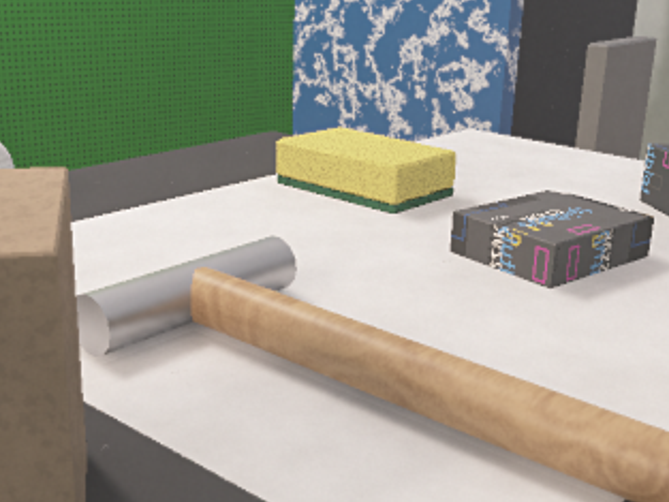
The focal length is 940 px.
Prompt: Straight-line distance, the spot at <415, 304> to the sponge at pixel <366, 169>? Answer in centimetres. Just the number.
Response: 16.9

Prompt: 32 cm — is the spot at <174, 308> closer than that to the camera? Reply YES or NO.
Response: NO

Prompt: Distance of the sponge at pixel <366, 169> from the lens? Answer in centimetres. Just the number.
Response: 60.0

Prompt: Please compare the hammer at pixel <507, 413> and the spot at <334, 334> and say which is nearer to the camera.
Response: hammer at pixel <507, 413>

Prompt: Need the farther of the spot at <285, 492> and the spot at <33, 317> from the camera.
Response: spot at <285, 492>

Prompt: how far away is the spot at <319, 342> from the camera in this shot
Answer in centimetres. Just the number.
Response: 36.1

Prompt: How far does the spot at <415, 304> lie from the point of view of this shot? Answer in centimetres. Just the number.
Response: 45.1

